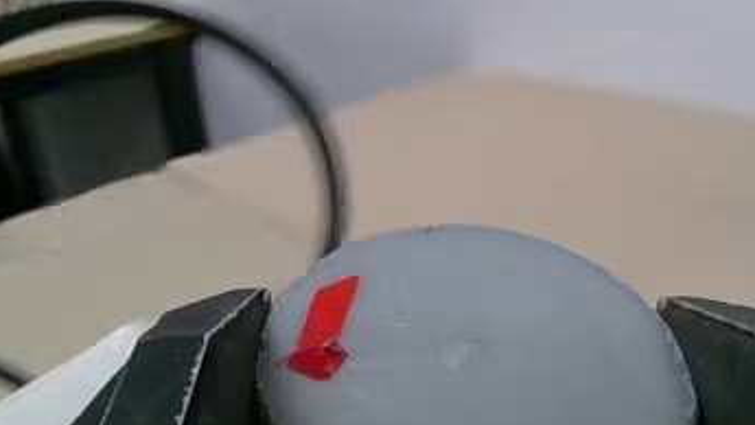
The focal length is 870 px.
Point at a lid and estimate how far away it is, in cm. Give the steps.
Position in the image: (473, 399)
Edge pixels: (259, 411), (697, 411)
Span in pixels = 697 - 259 = 438 px
True span ~ 4.5 cm
Depth = focal length * true span / span in pixels = 870 * 4.5 / 438 = 8.9 cm
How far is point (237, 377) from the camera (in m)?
0.09
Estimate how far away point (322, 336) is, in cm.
9.6
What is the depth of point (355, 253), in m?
0.11
